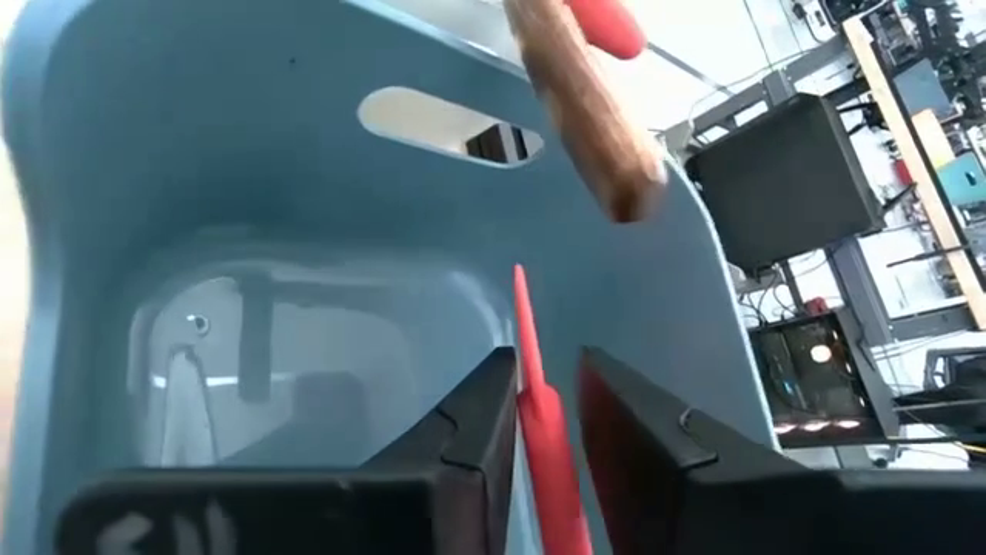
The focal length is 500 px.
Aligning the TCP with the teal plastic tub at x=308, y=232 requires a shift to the left.
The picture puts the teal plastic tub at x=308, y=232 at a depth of 13.3 cm.
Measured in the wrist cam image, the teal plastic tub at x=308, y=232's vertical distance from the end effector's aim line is 2.1 cm up.
